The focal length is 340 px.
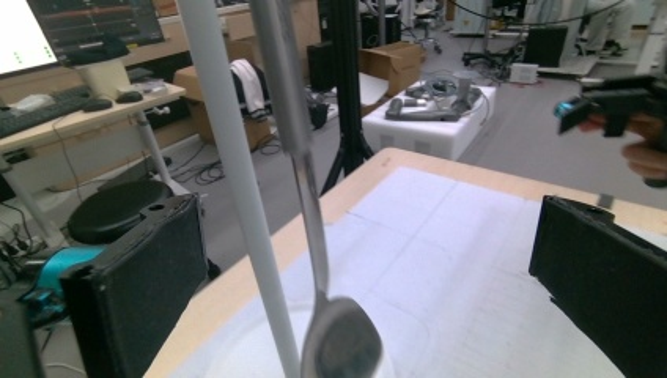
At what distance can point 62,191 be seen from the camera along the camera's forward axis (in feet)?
6.664

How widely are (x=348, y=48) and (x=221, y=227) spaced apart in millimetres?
1000

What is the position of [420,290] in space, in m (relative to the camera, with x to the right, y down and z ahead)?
(0.118, 0.137, 0.462)

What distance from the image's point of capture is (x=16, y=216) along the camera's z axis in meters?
1.754

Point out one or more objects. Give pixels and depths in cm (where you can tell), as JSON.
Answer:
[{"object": "pole", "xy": [236, 181], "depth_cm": 22.3}, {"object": "spatula", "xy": [339, 344]}]

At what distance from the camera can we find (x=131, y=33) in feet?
5.011

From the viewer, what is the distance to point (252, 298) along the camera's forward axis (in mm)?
479

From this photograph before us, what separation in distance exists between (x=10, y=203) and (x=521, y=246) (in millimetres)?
2423

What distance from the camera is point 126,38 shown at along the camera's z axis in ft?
4.984

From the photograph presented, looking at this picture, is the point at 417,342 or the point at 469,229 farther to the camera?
the point at 469,229

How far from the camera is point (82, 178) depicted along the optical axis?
205.3 centimetres

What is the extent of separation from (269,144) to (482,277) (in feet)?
6.771

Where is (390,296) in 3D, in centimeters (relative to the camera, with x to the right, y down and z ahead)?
(7.7, 14.5, 45.8)

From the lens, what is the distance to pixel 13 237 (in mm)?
1640

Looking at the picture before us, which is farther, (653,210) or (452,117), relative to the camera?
(452,117)

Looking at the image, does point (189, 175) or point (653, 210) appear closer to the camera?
point (653, 210)

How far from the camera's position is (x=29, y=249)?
5.172 feet

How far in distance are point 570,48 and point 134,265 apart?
13.319 ft
